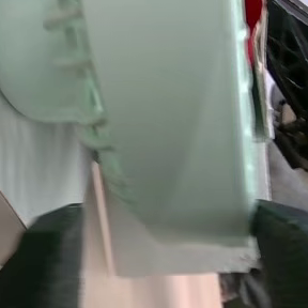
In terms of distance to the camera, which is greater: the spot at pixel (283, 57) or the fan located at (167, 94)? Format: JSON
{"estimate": "spot at pixel (283, 57)"}
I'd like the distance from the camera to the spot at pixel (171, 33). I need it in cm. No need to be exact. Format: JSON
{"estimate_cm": 7}
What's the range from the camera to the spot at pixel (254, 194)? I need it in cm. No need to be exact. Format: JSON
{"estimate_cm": 9}
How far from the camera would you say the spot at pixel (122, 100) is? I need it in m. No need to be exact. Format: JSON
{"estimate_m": 0.08}
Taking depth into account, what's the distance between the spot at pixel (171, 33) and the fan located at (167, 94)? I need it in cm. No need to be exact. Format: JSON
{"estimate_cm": 1}
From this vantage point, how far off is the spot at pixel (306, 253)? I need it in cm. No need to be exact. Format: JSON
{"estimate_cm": 7}
